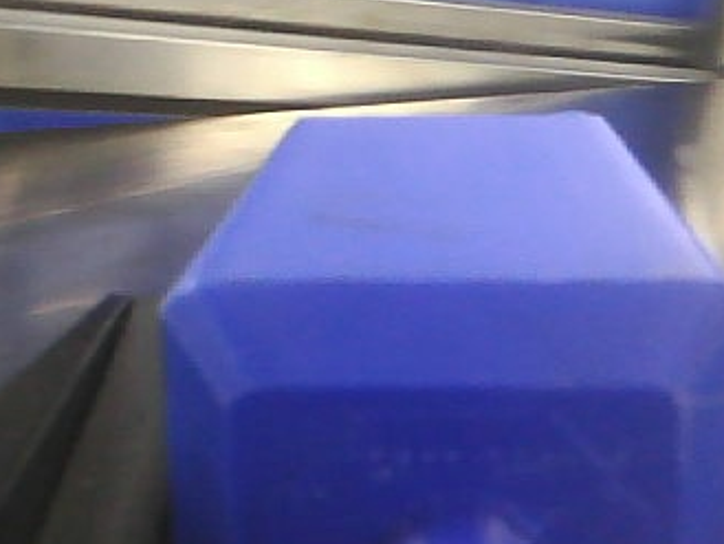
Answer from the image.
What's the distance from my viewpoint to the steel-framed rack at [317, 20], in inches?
29 inches
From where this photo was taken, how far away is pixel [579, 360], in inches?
3 inches
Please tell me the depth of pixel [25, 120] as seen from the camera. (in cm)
68 centimeters
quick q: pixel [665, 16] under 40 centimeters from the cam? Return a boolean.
false
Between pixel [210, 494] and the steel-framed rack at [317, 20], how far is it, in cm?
68 centimeters
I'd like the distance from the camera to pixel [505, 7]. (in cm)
77 centimeters
